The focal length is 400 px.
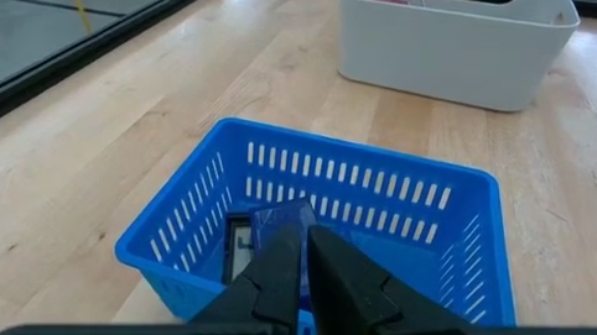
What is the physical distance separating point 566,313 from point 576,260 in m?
0.044

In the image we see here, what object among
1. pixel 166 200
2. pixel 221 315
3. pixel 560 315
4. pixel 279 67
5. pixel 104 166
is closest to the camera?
pixel 221 315

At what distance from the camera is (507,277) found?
167mm

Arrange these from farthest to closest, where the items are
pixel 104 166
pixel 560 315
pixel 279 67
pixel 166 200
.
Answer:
1. pixel 279 67
2. pixel 104 166
3. pixel 560 315
4. pixel 166 200

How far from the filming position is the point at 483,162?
0.326 meters

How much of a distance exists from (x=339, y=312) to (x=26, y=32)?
3.040m

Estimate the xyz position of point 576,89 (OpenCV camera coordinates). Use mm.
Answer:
(283, -80, 433)

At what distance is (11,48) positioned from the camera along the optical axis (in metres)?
2.204

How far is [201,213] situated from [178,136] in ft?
0.411

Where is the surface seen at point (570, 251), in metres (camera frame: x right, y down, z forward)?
(0.168, 0.052, 0.262)

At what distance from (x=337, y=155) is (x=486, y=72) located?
7.96 inches

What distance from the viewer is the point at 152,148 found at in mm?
315

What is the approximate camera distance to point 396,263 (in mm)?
241

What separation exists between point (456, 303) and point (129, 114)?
11.75 inches

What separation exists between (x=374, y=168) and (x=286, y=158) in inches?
2.05

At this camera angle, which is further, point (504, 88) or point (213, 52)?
point (213, 52)

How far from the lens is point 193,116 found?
0.354m

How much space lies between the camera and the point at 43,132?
323 mm

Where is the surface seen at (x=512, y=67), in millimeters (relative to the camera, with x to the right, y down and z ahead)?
(178, -84, 351)

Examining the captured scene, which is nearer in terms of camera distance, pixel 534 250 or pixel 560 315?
pixel 560 315

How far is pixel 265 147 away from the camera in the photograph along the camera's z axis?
245mm

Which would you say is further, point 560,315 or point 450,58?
point 450,58

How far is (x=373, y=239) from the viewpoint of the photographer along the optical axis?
9.98 inches
